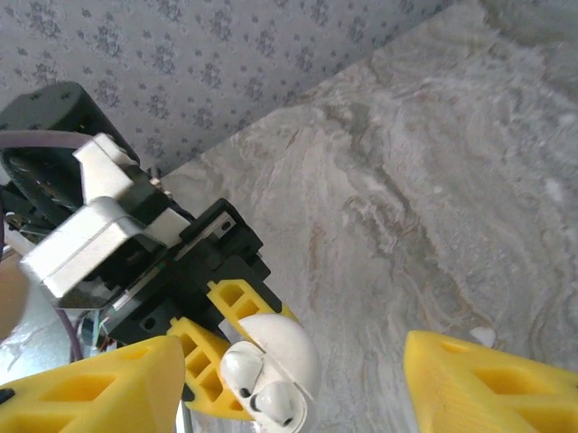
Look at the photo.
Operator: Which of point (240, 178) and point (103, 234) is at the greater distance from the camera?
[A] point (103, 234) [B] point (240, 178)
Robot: B
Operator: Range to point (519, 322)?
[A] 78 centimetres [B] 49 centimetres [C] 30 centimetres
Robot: C
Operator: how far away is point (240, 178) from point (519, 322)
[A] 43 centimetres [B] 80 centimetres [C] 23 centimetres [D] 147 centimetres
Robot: A
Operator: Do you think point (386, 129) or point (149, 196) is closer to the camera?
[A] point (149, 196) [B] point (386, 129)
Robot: A
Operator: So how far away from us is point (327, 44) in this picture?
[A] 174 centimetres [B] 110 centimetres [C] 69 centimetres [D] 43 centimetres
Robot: C
